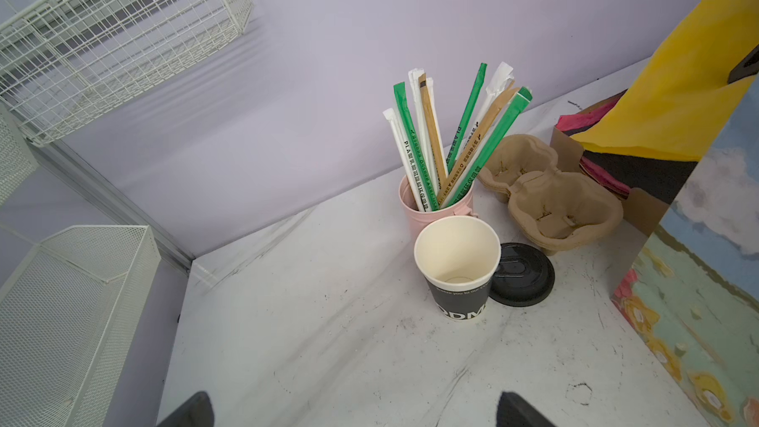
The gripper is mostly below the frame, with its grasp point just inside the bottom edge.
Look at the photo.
Input: Would the gripper have to move left or right to meet the black lid?
1) left 2) right
Output: 2
Input: how much further does the gripper need to advance to be level with the green paper-wrapped straw at (481, 72)
1) 177 mm 2) 296 mm
Output: 2
Input: You're trying to reach the black paper cup. Move left or right?
1) left 2) right
Output: 2
Input: Where along the depth axis is the black lid, counting from the camera?
1) 74 mm 2) 162 mm 3) 355 mm 4) 779 mm
Output: 3
Input: Before approaching the green paper-wrapped straw at (481, 72), how far must I move horizontally and vertically to be lined up?
1) left: 141 mm, up: 109 mm 2) right: 141 mm, up: 109 mm 3) left: 141 mm, down: 109 mm 4) right: 141 mm, down: 109 mm
Output: 2
Input: How far forward, along the gripper's axis, is the black paper cup from the tips of the jaws?
1) 244 mm 2) 456 mm 3) 851 mm
Output: 1
